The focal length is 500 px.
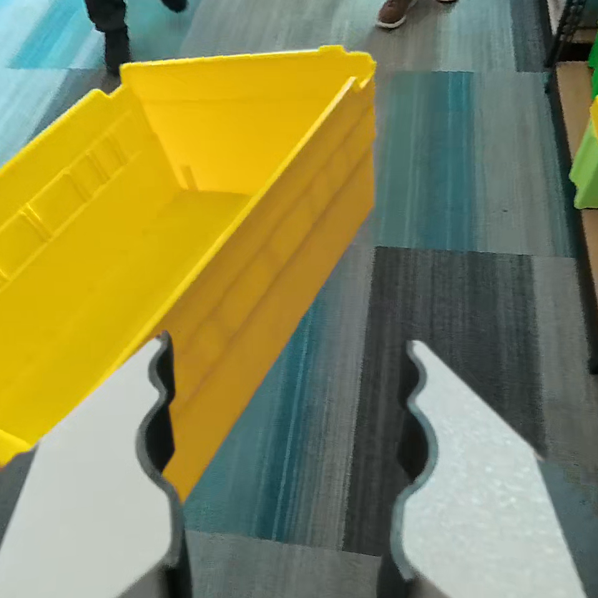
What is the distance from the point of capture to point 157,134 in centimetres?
43.6

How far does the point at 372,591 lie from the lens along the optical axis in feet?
3.273

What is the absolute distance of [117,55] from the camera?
2.290m

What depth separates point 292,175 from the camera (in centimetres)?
26.3

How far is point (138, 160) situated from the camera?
42.4 centimetres

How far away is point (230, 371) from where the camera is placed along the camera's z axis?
0.824ft

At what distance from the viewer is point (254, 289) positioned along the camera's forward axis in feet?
0.828
